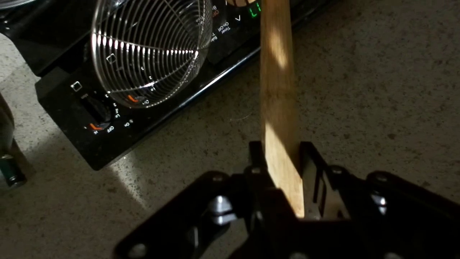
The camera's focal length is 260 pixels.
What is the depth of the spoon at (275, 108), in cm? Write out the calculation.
True size ≈ 2.4 cm
Edge pixels: (260, 109), (297, 107)
Size in the image = √((297 − 260)² + (109 − 107)²) = 37 px
Distance from the camera = focal length × true size ÷ size in the image = 260 × 2.4 ÷ 37 = 16.9 cm
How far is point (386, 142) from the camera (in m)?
0.456
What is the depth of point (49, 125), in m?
0.551
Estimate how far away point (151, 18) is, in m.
0.393
